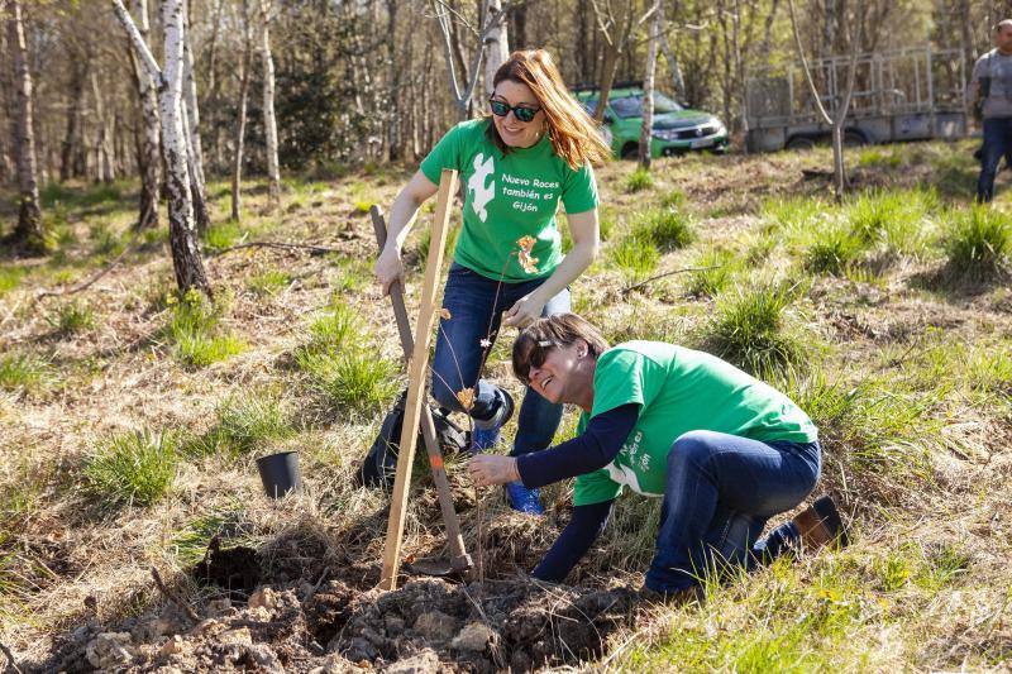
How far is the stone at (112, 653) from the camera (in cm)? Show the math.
Edge pixels: (84, 650), (134, 650)
Actual size ≈ 15.6 cm
Apparent size = 134 - 84 = 50 px
Focal length ≈ 880 px
Depth = focal length * actual size / apparent size = 880 * 15.6 / 50 = 274.6 cm
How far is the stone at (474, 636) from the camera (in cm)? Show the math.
Edge pixels: (450, 641), (492, 641)
Actual size ≈ 12.6 cm
Apparent size = 492 - 450 = 42 px
Depth = focal length * actual size / apparent size = 880 * 12.6 / 42 = 264.0 cm
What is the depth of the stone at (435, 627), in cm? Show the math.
Edge pixels: (413, 626), (457, 626)
Actual size ≈ 14.0 cm
Apparent size = 457 - 413 = 44 px
Depth = focal length * actual size / apparent size = 880 * 14.0 / 44 = 280.0 cm
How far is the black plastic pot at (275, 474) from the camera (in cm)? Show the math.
Edge pixels: (273, 453), (285, 496)
Actual size ≈ 19.4 cm
Apparent size = sqrt((285 - 273)^2 + (496 - 453)^2) = 45 px
Depth = focal length * actual size / apparent size = 880 * 19.4 / 45 = 379.4 cm
